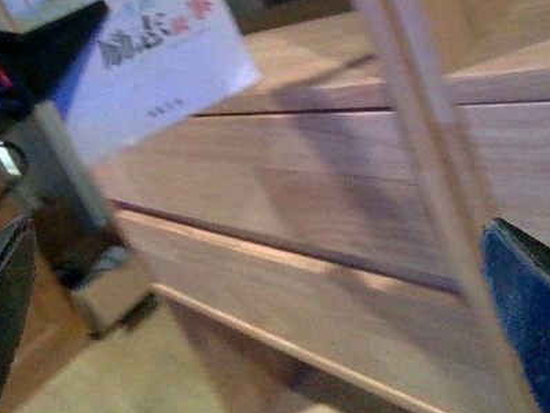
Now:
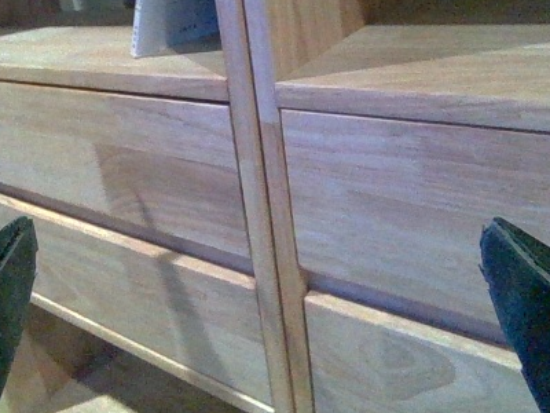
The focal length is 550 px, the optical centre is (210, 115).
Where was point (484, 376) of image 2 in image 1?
out of view
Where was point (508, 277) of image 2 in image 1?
on the gripper
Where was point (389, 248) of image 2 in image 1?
hidden
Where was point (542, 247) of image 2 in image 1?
on the gripper
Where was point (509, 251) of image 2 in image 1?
on the gripper
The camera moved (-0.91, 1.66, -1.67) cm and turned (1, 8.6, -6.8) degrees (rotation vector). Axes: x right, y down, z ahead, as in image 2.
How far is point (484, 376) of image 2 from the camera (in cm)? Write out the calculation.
In image 1: out of view, so can't triangulate
Estimated depth ≈ 36.8 cm
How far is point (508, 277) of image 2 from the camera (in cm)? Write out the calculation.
In image 1: it moves with the camera, so can't triangulate
Estimated depth ≈ 9.2 cm
